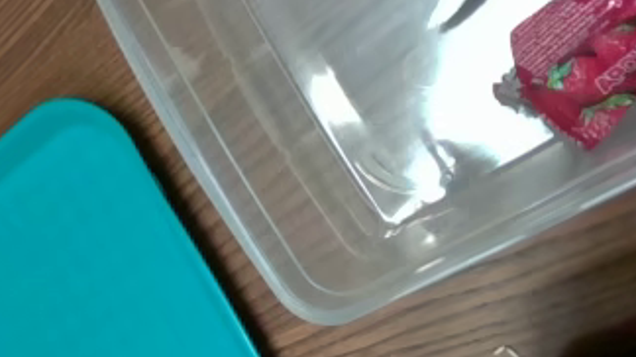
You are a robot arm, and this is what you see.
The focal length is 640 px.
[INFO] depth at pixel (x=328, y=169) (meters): 0.299
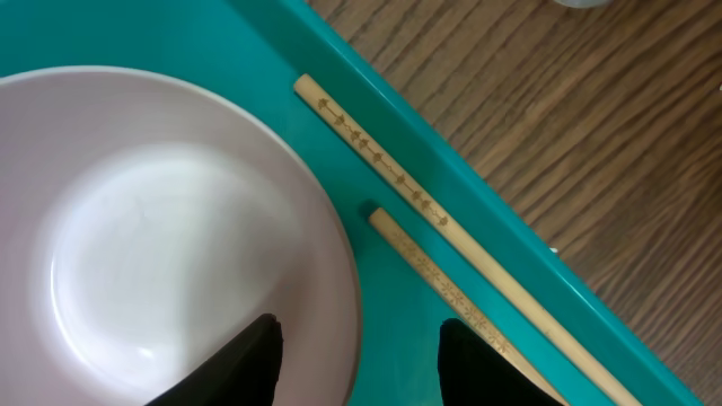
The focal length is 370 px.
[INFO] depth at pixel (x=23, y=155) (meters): 0.095
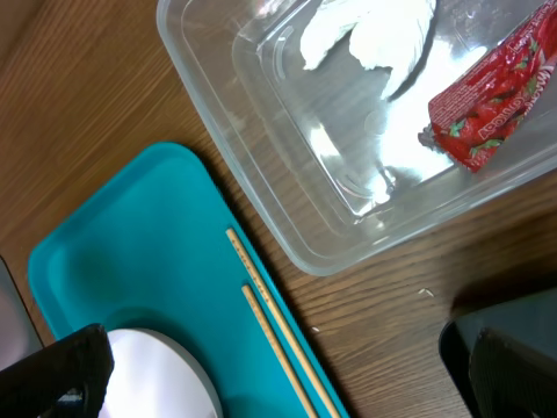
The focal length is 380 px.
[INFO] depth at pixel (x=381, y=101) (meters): 0.269
